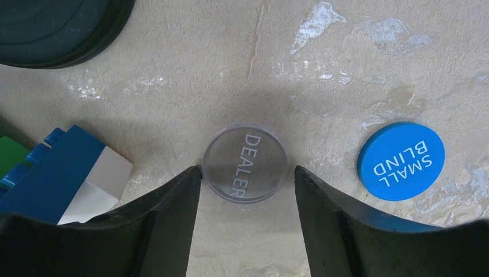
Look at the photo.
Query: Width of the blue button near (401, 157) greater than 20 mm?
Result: Yes
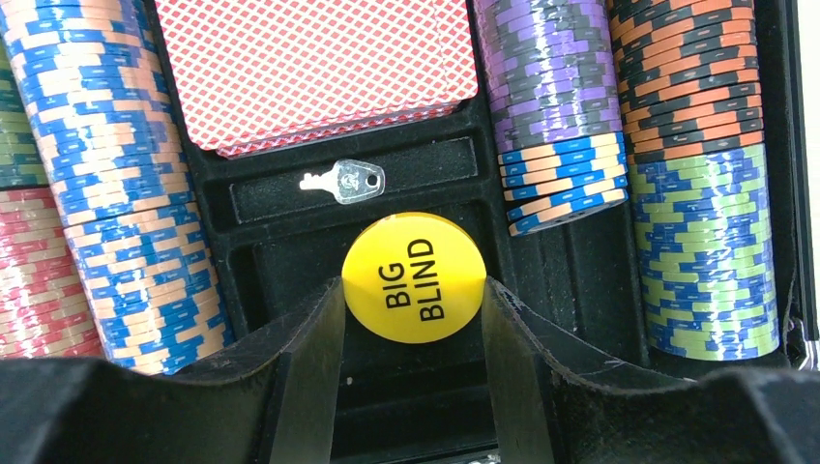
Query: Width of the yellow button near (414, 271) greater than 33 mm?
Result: Yes
